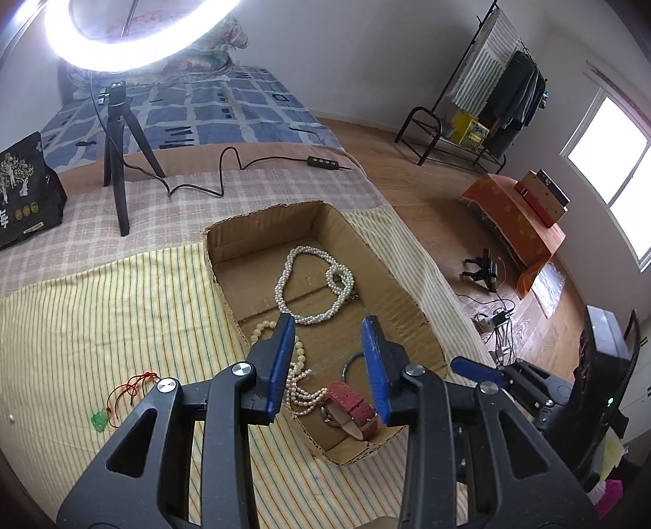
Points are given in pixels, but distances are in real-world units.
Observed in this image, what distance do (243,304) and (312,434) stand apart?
15.4 centimetres

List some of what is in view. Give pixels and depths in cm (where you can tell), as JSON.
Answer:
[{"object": "green pendant", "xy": [99, 420]}, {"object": "shallow brown cardboard box", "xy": [398, 281]}, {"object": "red leather-strap watch", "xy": [352, 411], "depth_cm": 18.0}, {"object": "black printed bag", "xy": [23, 191]}]

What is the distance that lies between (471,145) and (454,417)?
2354mm

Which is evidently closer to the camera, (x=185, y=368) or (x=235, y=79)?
(x=185, y=368)

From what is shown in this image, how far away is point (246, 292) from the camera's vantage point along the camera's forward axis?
27.2 cm

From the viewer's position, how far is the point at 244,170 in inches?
16.24

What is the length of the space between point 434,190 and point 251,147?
4.327 feet

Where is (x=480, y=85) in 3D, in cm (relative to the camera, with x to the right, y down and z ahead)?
(117.1, -134.2, 127.0)

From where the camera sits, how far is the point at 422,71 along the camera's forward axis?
146.3 centimetres

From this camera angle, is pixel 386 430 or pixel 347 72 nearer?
pixel 386 430

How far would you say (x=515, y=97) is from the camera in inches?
48.81

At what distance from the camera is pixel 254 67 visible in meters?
1.06

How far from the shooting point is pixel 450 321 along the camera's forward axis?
0.36 m

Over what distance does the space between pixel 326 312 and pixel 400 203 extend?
1039mm

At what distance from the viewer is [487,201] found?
4.347 feet

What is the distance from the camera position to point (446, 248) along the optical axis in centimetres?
110.2

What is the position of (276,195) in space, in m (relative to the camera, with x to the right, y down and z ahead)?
(-0.081, -0.112, 0.399)

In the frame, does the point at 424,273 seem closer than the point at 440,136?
Yes
